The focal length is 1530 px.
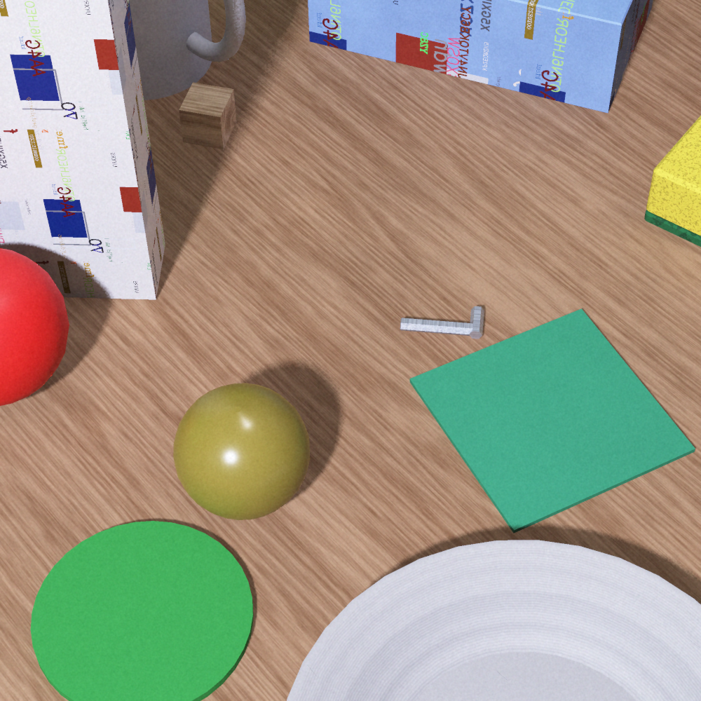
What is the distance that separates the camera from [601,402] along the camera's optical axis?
0.684 m

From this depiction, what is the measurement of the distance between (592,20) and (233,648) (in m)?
0.369

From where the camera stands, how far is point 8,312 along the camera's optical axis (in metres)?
0.646

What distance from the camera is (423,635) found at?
0.600 m

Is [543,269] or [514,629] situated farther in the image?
[543,269]

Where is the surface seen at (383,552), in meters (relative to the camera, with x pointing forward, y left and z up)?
(0.638, -0.014, -0.084)

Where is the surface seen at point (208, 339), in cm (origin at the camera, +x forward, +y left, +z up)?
(71.3, 6.6, 0.5)

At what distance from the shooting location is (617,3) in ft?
2.548

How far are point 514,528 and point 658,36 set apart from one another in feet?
1.123

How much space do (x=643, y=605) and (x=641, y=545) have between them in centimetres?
4.3

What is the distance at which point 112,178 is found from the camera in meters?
0.668

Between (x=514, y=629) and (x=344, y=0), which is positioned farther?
(x=344, y=0)

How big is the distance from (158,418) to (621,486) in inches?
8.11

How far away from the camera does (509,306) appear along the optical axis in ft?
2.377

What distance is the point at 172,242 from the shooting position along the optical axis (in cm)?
75.4

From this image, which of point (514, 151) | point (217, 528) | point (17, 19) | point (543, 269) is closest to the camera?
point (17, 19)

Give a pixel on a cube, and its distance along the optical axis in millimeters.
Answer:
(207,116), 781 millimeters

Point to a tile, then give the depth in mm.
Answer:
(549,419), 678 mm

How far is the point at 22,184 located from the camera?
0.673m
